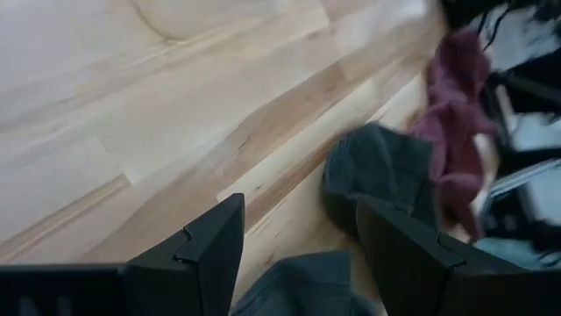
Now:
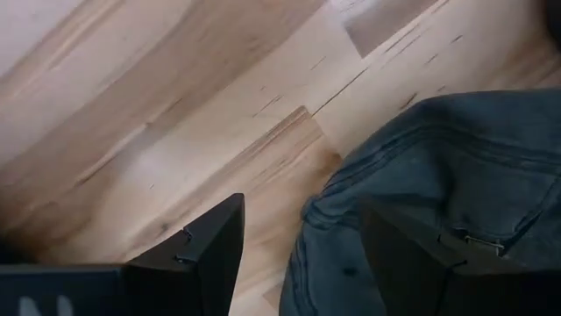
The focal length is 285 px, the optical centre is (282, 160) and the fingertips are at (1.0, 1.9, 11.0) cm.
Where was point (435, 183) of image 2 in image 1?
[293, 313]
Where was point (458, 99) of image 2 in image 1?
[298, 259]
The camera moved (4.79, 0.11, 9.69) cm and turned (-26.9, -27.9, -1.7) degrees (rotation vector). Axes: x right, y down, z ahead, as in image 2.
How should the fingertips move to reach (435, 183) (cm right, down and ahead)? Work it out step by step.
Same point in image 1: (293, 313)
Lens distortion: small
Without the rotation = (293, 313) rotated by (26.9, 27.9, 1.7) degrees = (435, 176)
Disparity in y = 176 - 183 = -7 px, too small to triangulate
Depth by eye ~ 16.0 cm
Right of the camera = (x - centre x) * depth / focal length = (435 - 282) * 16.0 / 285 = 8.6 cm
Down from the camera = (y - centre y) * depth / focal length = (183 - 160) * 16.0 / 285 = 1.3 cm
From the fingertips = (right, down, depth) - fingertips = (8.6, 1.3, 16.0) - (1.0, 1.9, 11.0) = (7.6, -0.6, 5.0) cm
Between the fingers? no
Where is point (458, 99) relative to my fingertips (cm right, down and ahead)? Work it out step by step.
Same point in image 1: (298, 259)
Lens distortion: small, but the shift is too small to rely on once the turn is undone
Depth by eye ~ 13.9 cm
Right of the camera = (x - centre x) * depth / focal length = (458 - 282) * 13.9 / 285 = 8.6 cm
Down from the camera = (y - centre y) * depth / focal length = (99 - 160) * 13.9 / 285 = -3.0 cm
From the fingertips = (right, down, depth) - fingertips = (8.6, -3.0, 13.9) - (1.0, 1.9, 11.0) = (7.6, -4.9, 2.9) cm
Between the fingers? no
